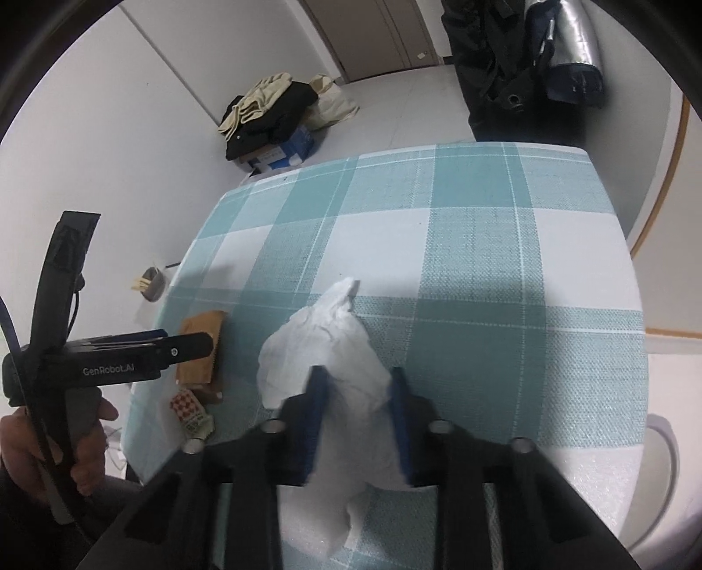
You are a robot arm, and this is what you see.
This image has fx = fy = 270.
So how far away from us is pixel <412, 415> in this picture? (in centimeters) Its depth is about 8.5 cm.
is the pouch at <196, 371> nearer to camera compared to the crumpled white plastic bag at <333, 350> No.
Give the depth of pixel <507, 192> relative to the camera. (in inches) The camera is 6.1 in from pixel <507, 192>.
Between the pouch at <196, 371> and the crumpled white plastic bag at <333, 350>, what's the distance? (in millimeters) About 124 mm, straight-line.
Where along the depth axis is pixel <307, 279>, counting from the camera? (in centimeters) 19.0 cm.
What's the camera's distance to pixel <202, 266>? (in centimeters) Estimated at 26.4 cm.
